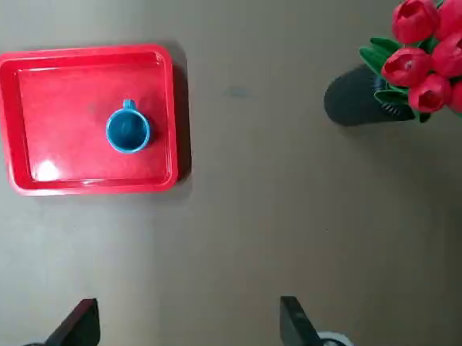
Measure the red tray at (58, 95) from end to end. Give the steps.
Actual size ≈ 32.7 cm
Opposite edges: (1, 125), (174, 116)
Size in pixels = √((174 - 1)² + (125 - 116)²) = 173 px
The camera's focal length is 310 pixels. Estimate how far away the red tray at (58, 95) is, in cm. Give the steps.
Depth = focal length × actual size / size in pixels = 310 × 32.7 / 173 = 58.6 cm
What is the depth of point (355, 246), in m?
0.618
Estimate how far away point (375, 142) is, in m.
0.582
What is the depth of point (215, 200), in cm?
61.3
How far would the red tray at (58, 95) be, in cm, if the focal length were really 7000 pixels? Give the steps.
Depth = focal length × actual size / size in pixels = 7000 × 32.7 / 173 = 1323.1 cm
